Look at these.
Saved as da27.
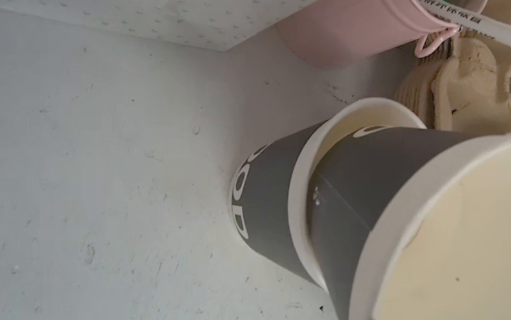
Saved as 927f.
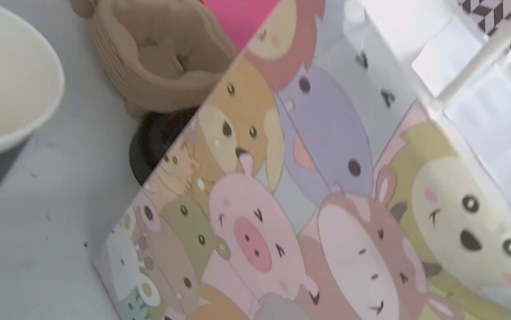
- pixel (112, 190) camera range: 38 cm.
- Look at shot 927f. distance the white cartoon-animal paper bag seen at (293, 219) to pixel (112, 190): 23 cm.
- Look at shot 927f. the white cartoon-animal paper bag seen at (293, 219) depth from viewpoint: 19 cm.
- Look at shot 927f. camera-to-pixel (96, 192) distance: 37 cm.
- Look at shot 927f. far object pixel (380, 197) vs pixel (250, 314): Pixel (250, 314).
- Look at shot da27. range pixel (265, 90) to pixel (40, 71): 12 cm.
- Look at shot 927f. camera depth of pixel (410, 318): 15 cm.
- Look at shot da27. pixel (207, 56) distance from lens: 28 cm.
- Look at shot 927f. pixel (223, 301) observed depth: 24 cm.
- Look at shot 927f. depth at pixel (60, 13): 44 cm.
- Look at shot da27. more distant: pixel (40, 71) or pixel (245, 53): Pixel (245, 53).
